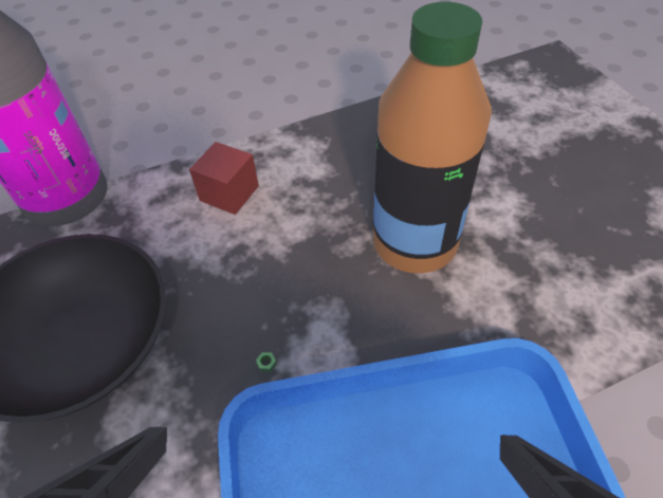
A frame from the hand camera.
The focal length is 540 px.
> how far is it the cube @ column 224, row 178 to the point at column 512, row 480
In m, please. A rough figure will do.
0.24 m.
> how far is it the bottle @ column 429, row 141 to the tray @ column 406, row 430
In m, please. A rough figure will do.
0.14 m.
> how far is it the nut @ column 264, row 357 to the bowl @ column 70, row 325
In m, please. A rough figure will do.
0.12 m.
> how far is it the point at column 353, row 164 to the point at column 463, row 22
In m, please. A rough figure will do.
0.17 m.
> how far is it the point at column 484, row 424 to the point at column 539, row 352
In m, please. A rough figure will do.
0.05 m.
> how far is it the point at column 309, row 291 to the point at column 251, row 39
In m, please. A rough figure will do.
0.29 m.
